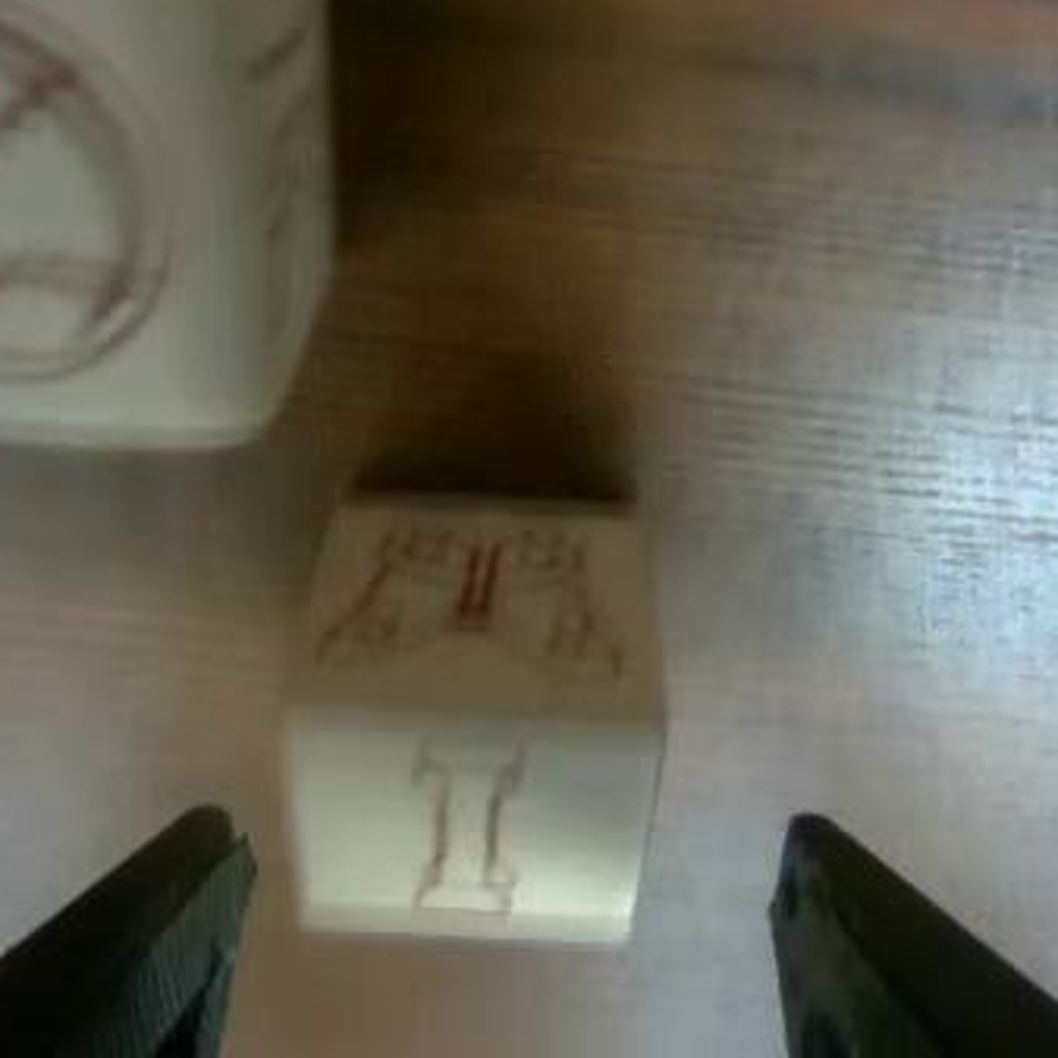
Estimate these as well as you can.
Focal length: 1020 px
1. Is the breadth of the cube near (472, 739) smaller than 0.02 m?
No.
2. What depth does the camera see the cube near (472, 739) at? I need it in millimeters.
81
